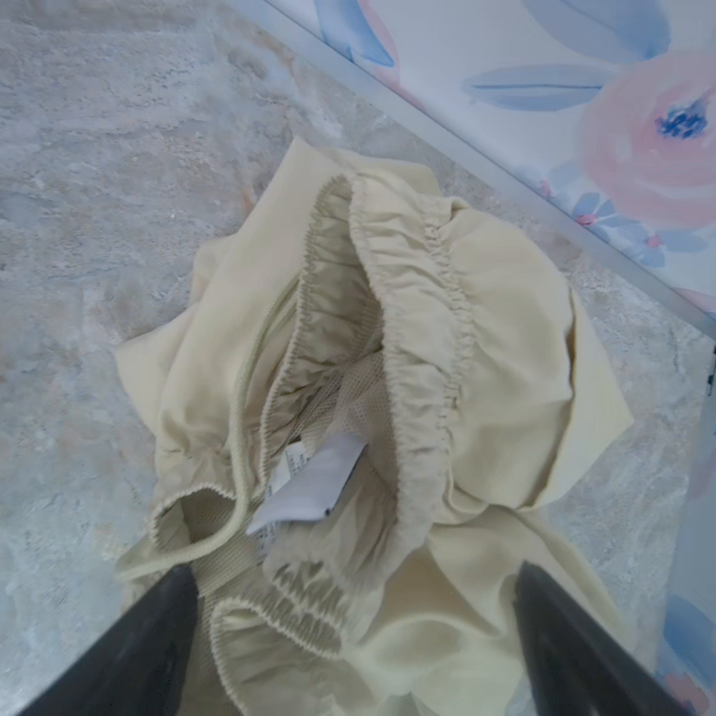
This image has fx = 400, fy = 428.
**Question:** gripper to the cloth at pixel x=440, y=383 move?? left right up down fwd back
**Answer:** right: 0.028 meters, then up: 0.021 meters, then forward: 0.051 meters

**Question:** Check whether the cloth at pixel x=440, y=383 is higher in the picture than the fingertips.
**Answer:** yes

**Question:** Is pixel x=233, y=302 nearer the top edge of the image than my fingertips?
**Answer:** yes

